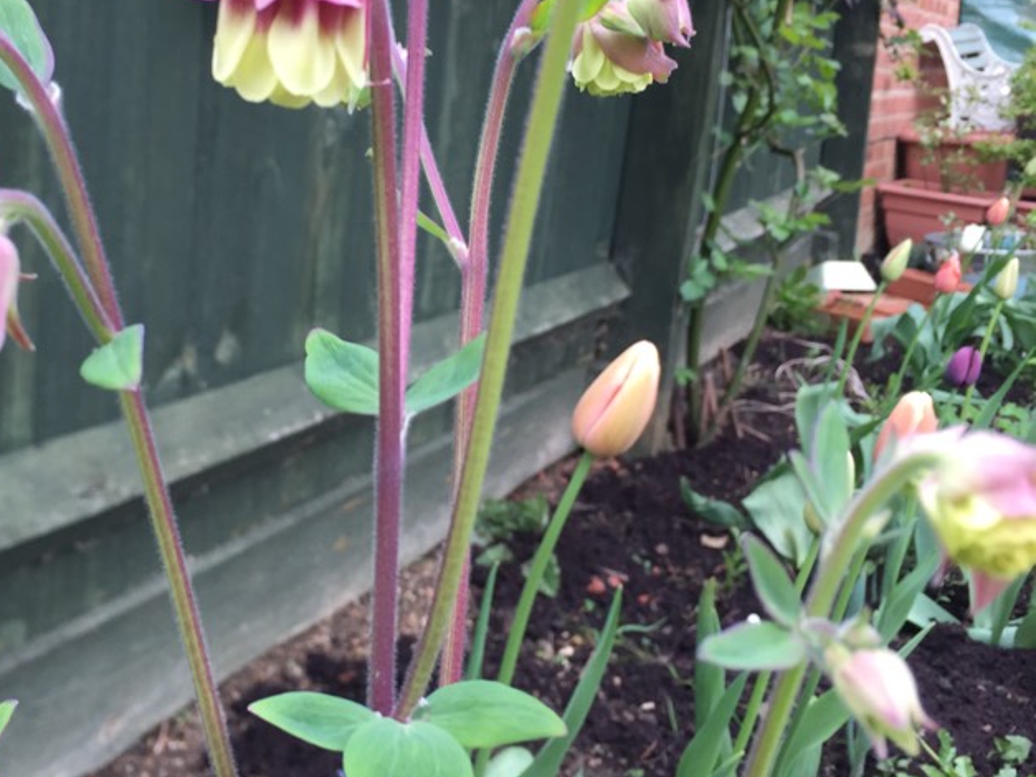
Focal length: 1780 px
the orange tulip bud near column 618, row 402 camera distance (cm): 77.0
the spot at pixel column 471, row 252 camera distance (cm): 69.1
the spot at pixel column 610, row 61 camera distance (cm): 68.4
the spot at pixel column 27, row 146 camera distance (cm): 107.9
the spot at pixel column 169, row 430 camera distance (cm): 123.7
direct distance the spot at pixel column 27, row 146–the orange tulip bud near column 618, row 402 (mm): 469
